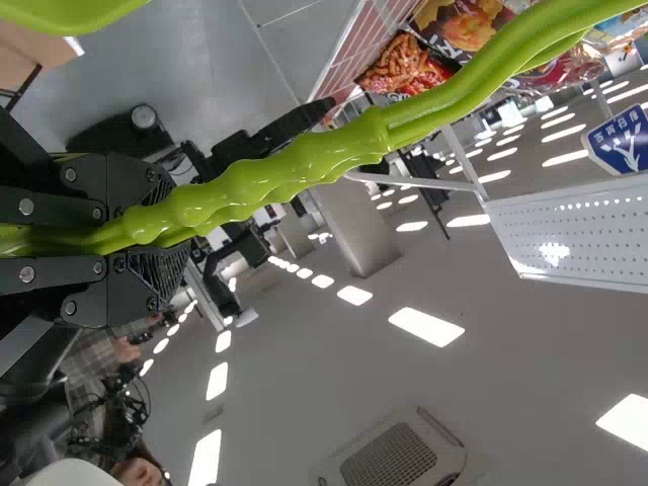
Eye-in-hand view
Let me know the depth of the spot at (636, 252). 568 millimetres or so.
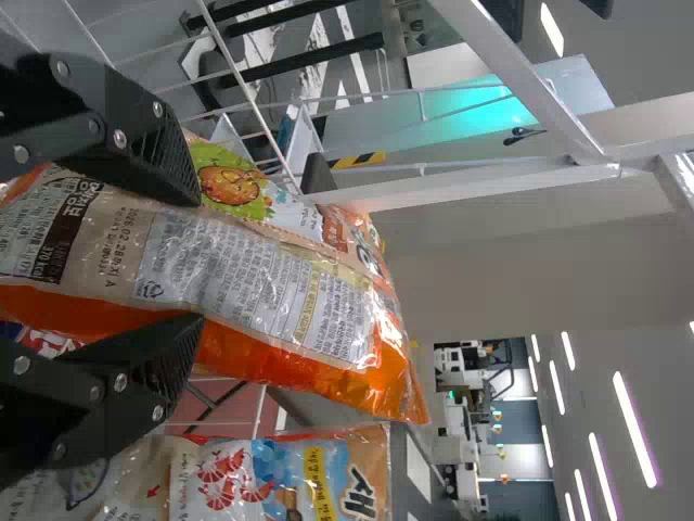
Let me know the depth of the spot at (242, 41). 2417 millimetres or so.
